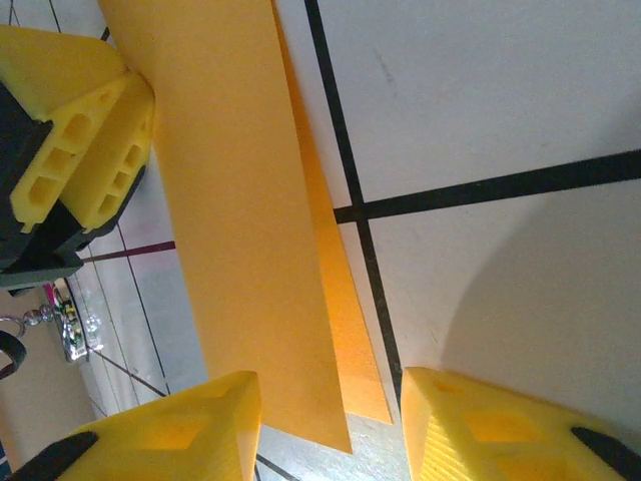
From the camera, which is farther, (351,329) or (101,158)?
(101,158)

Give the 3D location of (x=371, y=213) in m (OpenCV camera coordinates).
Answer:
(0.012, -0.007, 0.092)

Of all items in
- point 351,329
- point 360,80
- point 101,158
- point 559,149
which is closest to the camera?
point 559,149

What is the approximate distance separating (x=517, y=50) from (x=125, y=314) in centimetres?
29.7

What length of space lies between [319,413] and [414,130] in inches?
3.72

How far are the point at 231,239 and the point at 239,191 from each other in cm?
2.0

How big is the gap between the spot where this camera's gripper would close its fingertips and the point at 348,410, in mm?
30

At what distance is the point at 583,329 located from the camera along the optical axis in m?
0.07

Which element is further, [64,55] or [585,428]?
[64,55]

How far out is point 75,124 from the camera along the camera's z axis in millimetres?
128

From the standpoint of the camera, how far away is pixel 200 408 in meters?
0.07

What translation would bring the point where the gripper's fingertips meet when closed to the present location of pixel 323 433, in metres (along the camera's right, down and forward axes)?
(-0.001, 0.028, 0.037)

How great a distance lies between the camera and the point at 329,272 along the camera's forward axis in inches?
4.24

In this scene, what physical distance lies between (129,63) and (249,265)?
10.5 centimetres

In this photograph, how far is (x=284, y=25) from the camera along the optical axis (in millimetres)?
96

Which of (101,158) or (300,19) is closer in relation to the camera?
(300,19)

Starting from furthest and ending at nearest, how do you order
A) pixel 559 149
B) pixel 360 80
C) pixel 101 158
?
1. pixel 101 158
2. pixel 360 80
3. pixel 559 149

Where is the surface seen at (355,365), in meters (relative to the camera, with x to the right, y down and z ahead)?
(0.010, 0.033, 0.110)

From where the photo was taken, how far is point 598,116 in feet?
0.18

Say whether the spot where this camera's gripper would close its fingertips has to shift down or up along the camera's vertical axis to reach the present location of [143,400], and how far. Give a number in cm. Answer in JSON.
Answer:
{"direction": "down", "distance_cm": 9.1}

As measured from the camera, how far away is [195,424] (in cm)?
7.0

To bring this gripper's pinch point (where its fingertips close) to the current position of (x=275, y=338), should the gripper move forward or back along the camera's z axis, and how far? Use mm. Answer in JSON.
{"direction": "forward", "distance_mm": 43}

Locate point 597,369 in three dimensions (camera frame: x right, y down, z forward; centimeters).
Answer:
(4.6, 2.1, 6.5)

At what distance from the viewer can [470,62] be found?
0.219 feet

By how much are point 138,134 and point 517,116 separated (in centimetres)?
14.5

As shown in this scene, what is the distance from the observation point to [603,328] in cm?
6.2

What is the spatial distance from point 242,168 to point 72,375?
64.7 cm
